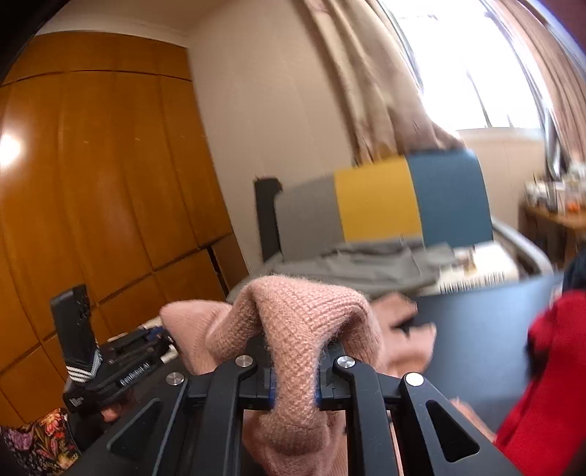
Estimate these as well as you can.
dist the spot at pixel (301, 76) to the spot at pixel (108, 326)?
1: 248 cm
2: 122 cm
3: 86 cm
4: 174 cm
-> 4
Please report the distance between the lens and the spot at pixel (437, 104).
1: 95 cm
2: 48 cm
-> 1
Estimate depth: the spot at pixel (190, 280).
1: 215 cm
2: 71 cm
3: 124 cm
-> 3
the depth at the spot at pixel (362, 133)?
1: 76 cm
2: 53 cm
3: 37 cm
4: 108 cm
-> 4
